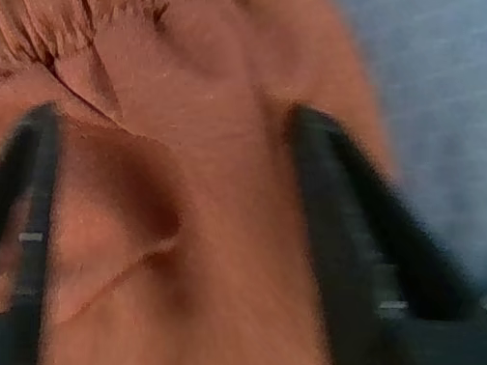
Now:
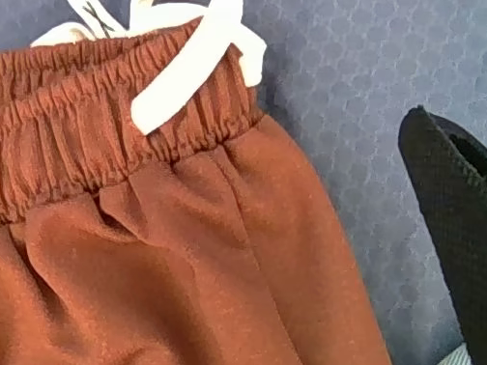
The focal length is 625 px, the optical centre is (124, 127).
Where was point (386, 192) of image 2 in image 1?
[438, 66]
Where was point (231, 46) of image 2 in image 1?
out of view
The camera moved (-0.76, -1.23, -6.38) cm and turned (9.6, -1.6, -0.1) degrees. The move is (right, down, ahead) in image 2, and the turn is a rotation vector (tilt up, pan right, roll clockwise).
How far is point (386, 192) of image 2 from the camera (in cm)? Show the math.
Match in image 1: (438, 66)
Lens distortion: small
Without the rotation = (438, 66) rotated by (-9.6, 1.6, 0.1) degrees = (459, 171)
Shift in x = 459 − 386 = 73 px
Pixels from centre = 459 − 124 = 335 px
Depth = (focal length × move right − pixels from centre × move ahead) ÷ shift = (625 × (-0.76) − 335 × (-6.38)) ÷ 73 = (-475 − (-2137.3)) ÷ 73 = 1662.3 ÷ 73 = 22.8 cm
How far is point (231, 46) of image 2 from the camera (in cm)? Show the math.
Match in image 1: out of view, so can't triangulate
Depth by eye ≈ 20.0 cm
